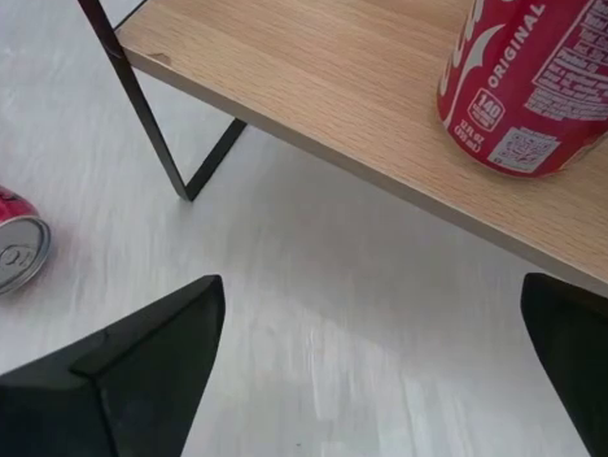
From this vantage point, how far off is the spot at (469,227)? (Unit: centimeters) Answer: about 16.1cm
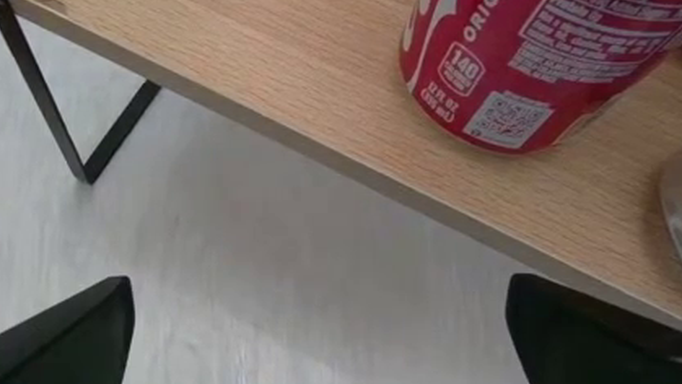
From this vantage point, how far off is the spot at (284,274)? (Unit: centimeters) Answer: about 29.7cm
